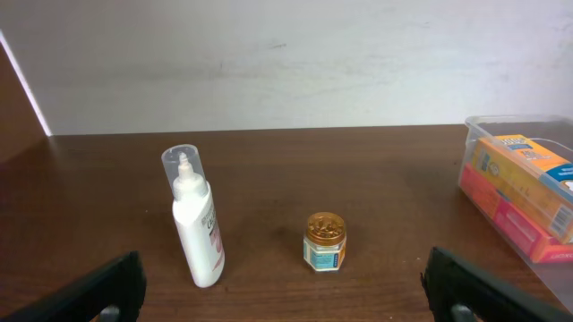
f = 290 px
1. Seen from the camera, in which direction would pushing the jar sideways never bring it nearer to the bottle located at <193, 208>: right or left?
right
2. If you push the bottle located at <193, 208> toward the centre of the photo, on which side of it are you, left or right?
left
